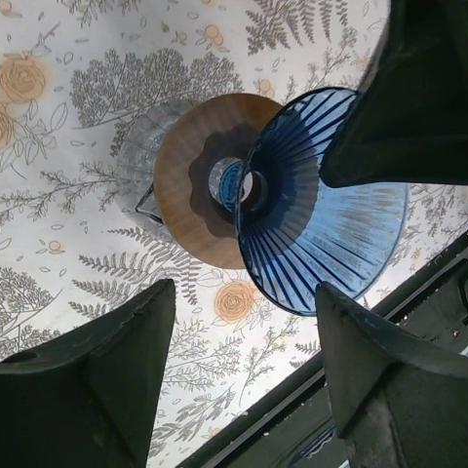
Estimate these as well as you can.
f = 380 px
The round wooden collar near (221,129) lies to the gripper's left.
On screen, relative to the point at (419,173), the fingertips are lower.
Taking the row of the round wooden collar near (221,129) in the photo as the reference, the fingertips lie below it.
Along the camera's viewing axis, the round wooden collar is 8.0 inches out.
